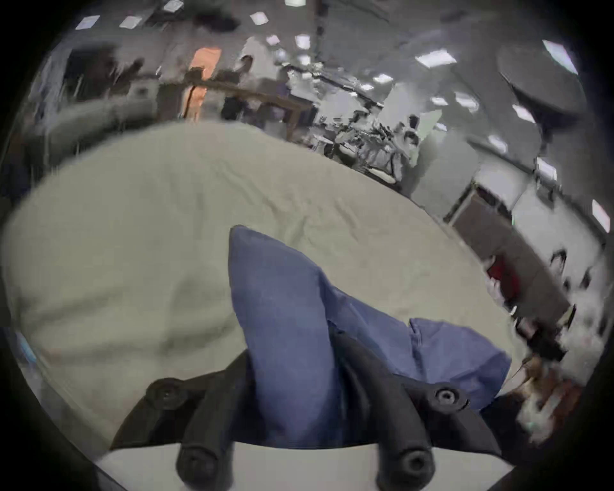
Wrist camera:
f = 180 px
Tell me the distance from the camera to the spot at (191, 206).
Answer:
Approximately 25.0 cm
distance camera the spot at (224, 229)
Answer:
Approximately 24.3 cm
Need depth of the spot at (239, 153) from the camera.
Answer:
Approximately 50.0 cm
